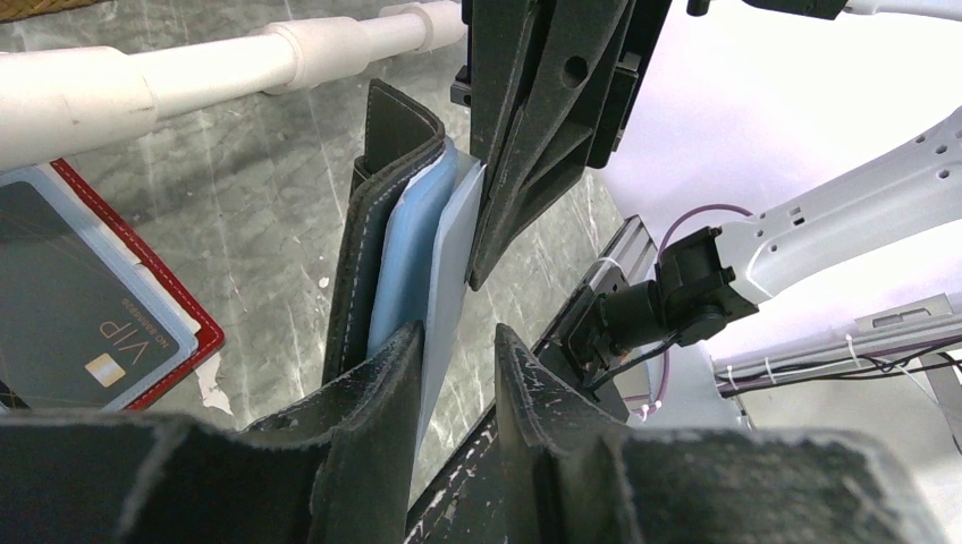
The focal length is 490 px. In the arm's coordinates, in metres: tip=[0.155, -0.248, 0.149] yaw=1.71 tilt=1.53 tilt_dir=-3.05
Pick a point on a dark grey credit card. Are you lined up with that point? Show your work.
Dark grey credit card: pixel (85, 342)
Spot straight below the gripper: (248, 427)
Offset right in the image: about -0.073 m
Offset up in the image: about 0.012 m
Image right, in the arm's axes = (cos(yaw), sin(yaw)) = (cos(1.71), sin(1.71)) = (-0.139, 0.990)
Image up, in the arm's axes = (-sin(yaw), cos(yaw)) = (-0.990, -0.139)
Move = offset right * image right + offset up * image up = -0.073 * (-0.139, 0.990) + 0.012 * (-0.990, -0.139) = (-0.002, -0.074) m
Target = tip + move = (0.155, -0.248) + (-0.002, -0.074) = (0.153, -0.322) m
Distance to move = sqrt((-0.002)^2 + (-0.074)^2) = 0.074 m
Lined up (within 0.02 m)? 0.074 >= 0.02, so no
